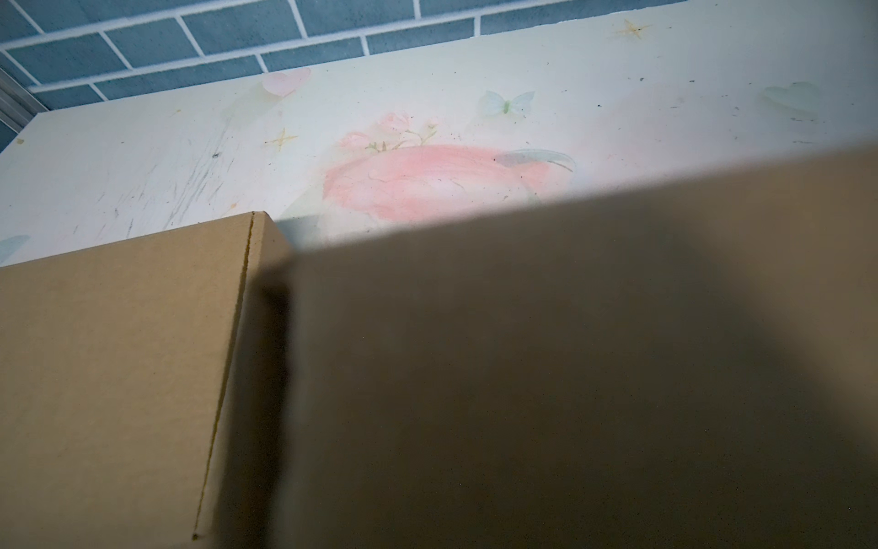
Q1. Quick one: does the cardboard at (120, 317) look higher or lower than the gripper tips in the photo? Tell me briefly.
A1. In the photo, the cardboard at (120, 317) appears higher than the gripper tips.

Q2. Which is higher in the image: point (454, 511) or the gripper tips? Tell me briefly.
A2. The gripper tips are higher in the image.

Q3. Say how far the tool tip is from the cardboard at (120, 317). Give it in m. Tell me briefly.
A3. About 0.164m from the cardboard at (120, 317).

